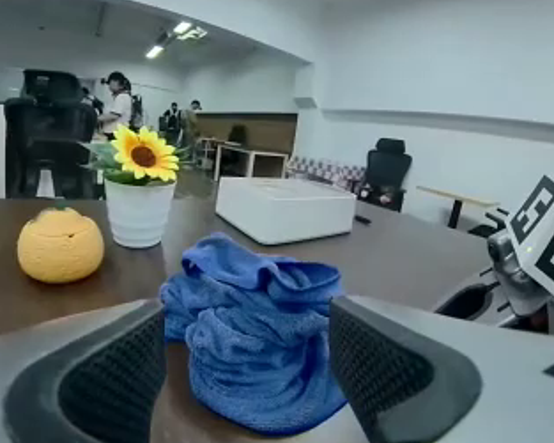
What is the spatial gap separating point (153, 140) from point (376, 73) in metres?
3.286

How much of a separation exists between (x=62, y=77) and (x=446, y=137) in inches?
127.32

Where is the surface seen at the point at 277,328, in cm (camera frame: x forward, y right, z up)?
(18.8, 0.1, -7.6)

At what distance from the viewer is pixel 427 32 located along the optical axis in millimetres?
2285

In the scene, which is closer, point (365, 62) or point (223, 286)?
point (223, 286)

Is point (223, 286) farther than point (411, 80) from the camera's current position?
No

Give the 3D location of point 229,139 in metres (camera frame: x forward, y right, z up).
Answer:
(5.044, -0.935, 1.622)

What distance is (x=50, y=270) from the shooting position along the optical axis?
0.222 meters

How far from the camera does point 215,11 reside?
223.6 cm

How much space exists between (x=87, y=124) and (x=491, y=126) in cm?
326.2

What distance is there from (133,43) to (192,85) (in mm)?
1498

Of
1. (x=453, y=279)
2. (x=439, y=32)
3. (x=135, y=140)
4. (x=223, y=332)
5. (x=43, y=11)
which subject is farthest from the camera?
(x=43, y=11)

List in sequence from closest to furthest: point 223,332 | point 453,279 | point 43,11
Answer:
point 223,332 → point 453,279 → point 43,11

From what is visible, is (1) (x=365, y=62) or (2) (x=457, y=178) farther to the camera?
(1) (x=365, y=62)

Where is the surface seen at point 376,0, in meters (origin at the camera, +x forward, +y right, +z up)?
(2.566, 1.326, 2.653)

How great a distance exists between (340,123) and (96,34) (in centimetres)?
465.7

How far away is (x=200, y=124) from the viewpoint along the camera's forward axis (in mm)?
5322

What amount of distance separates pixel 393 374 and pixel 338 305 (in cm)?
3.0

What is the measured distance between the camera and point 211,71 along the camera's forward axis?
4.973 m

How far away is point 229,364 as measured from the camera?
18.1cm

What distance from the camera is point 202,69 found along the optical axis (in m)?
4.930

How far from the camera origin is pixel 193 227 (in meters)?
0.492

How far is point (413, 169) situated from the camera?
9.274ft
